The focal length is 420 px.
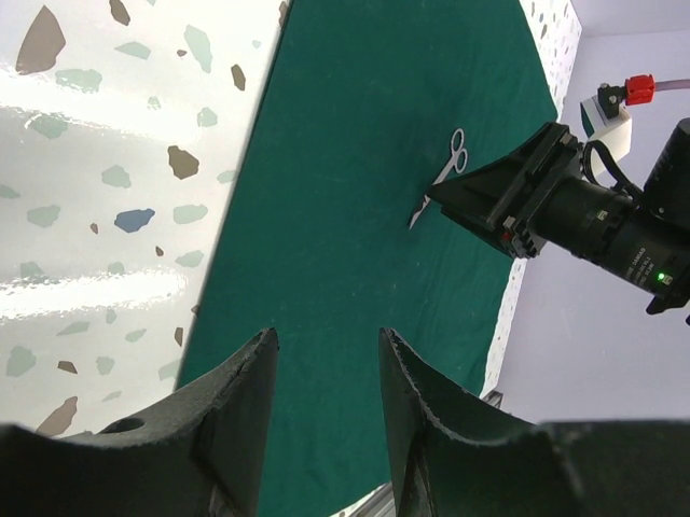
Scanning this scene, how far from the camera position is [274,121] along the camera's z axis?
25.5cm

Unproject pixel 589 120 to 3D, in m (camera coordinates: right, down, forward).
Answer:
(0.201, -0.120, 0.352)

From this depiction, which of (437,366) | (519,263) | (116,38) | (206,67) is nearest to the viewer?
(116,38)

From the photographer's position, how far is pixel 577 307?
80.8cm

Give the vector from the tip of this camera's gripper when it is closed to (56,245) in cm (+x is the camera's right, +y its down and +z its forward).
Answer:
(-12.1, -3.2, 3.3)

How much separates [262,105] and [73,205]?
0.115 meters

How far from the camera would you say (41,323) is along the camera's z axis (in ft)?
0.603

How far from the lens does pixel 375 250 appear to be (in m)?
0.377

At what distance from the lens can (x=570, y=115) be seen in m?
0.800

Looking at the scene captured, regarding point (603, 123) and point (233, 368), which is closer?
point (233, 368)

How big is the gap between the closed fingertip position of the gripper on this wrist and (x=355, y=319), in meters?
0.231

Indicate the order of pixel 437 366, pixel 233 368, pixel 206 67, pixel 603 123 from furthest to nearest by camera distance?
pixel 437 366 > pixel 603 123 > pixel 206 67 > pixel 233 368

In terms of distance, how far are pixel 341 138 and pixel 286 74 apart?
6.6 centimetres

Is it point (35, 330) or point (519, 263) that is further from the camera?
point (519, 263)

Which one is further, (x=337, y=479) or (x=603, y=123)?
(x=337, y=479)

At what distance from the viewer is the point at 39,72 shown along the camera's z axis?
16.3 centimetres

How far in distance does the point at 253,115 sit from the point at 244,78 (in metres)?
0.021

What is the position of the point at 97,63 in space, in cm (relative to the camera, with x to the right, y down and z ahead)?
(-10.9, -8.5, 17.7)

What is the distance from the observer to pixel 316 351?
344mm

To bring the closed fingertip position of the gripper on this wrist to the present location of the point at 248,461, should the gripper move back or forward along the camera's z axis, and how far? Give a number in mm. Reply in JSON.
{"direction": "back", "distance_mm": 51}

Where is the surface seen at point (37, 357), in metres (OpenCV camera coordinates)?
(-0.141, 0.042, 0.185)

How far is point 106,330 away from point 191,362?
56mm

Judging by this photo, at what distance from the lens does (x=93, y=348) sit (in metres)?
0.204

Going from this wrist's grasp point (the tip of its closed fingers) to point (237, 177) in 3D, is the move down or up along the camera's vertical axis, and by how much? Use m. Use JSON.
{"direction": "up", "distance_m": 0.074}

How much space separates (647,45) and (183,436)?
0.950m

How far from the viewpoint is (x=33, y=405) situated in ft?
0.620

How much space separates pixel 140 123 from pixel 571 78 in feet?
2.764
